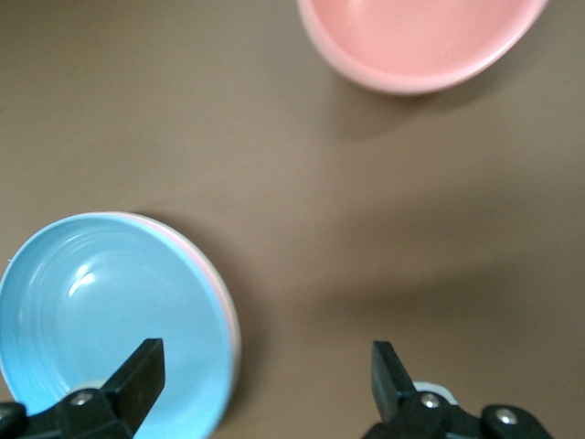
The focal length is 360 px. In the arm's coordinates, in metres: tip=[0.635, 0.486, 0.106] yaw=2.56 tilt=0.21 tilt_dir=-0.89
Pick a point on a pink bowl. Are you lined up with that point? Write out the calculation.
Pink bowl: pixel (393, 46)
Going straight down, the gripper lands at: (308, 290)
Error right in the image ≈ 0.062 m
Error up in the image ≈ 0.173 m
Image right, in the arm's axes = (cos(yaw), sin(yaw)) = (cos(2.56), sin(2.56)) = (-0.836, 0.549)
Image up, in the arm's axes = (-sin(yaw), cos(yaw)) = (-0.549, -0.836)
Move = error right × image right + error up × image up = 0.062 × (-0.836, 0.549) + 0.173 × (-0.549, -0.836) = (-0.147, -0.111) m
Goal = tip + move = (0.635, 0.486) + (-0.147, -0.111) = (0.488, 0.375) m
Length of the move = √((-0.147)² + (-0.111)²) = 0.184 m
Lined up (within 0.02 m)? 0.184 ≥ 0.02, so no
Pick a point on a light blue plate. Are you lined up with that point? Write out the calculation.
Light blue plate: pixel (102, 283)
Going straight down, the gripper lands at: (308, 290)
Error right in the image ≈ -0.169 m
Error up in the image ≈ 0.004 m
Image right, in the arm's axes = (cos(yaw), sin(yaw)) = (cos(2.56), sin(2.56)) = (-0.836, 0.549)
Image up, in the arm's axes = (-sin(yaw), cos(yaw)) = (-0.549, -0.836)
Move = error right × image right + error up × image up = -0.169 × (-0.836, 0.549) + 0.004 × (-0.549, -0.836) = (0.139, -0.096) m
Goal = tip + move = (0.635, 0.486) + (0.139, -0.096) = (0.774, 0.390) m
Length of the move = √(0.139² + (-0.096)²) = 0.169 m
Lined up (within 0.02 m)? 0.169 ≥ 0.02, so no
